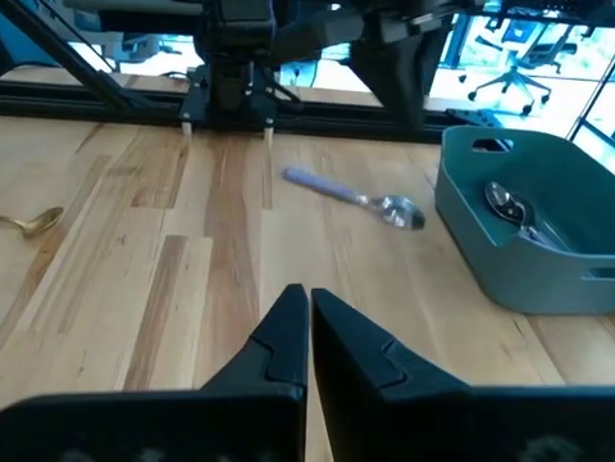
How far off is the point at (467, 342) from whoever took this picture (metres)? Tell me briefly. The point at (467, 342) sits 0.331m from the camera.
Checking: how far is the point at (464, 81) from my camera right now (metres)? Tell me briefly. The point at (464, 81) is at a depth of 3.391m.
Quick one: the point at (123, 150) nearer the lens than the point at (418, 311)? nope
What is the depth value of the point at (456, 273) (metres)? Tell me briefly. The distance between the lens and the point at (456, 273) is 0.391m.
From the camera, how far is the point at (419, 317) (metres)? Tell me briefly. The range from the camera to the point at (419, 317) is 0.343m.
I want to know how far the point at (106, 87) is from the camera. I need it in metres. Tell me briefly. Seen from the camera, the point at (106, 87) lies at a depth of 0.515m.
